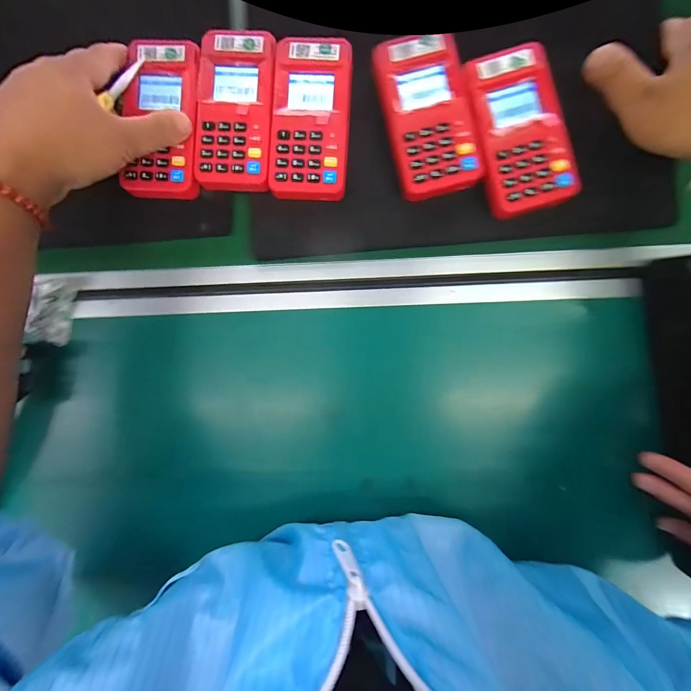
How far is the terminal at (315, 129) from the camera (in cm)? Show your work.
Endpoints: (316, 38), (307, 201)
Actual span ≈ 13.2 cm
Span in pixels = √((316 − 307)² + (201 − 38)²) = 163 px
Focal length ≈ 320 px
Depth = focal length × actual span / span in pixels = 320 × 13.2 / 163 = 25.9 cm
